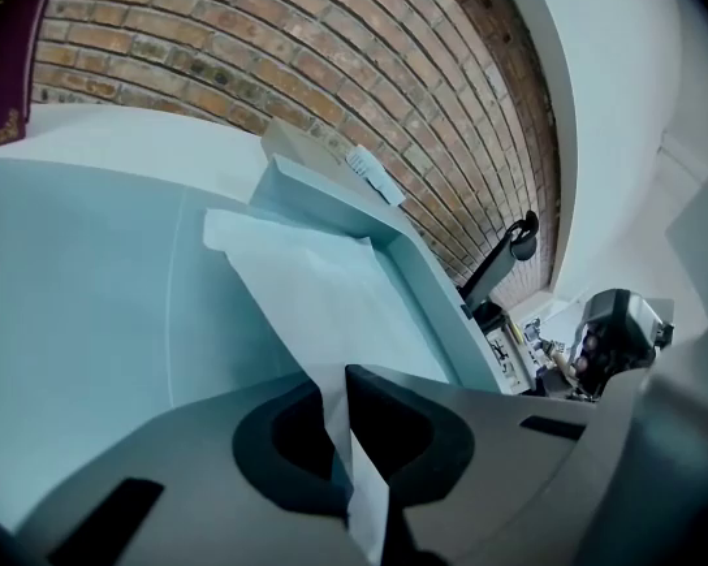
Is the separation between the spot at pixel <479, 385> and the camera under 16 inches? Yes
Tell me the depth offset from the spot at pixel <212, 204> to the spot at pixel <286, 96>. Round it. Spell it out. Seven inches
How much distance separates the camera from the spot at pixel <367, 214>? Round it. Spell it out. Eight inches
